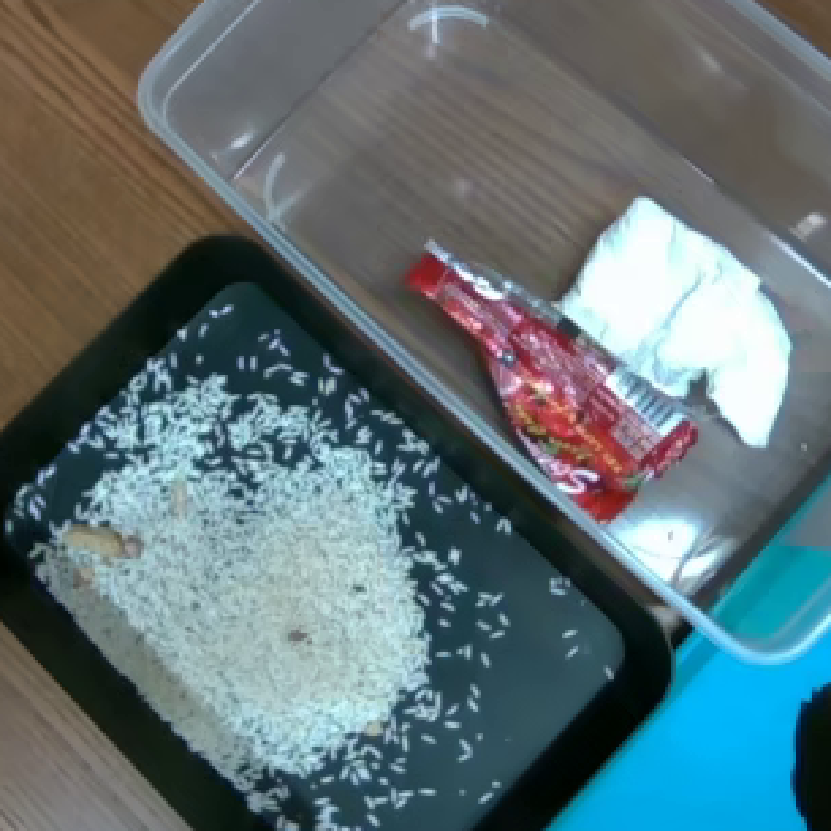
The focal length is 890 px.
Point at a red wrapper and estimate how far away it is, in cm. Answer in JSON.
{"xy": [604, 430], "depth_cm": 36.3}
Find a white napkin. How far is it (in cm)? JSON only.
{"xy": [663, 300], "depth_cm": 37.2}
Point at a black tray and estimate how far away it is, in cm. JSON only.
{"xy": [224, 281], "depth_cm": 41.9}
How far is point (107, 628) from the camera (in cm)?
40.0
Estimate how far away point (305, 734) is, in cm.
38.7
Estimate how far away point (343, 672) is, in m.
0.39
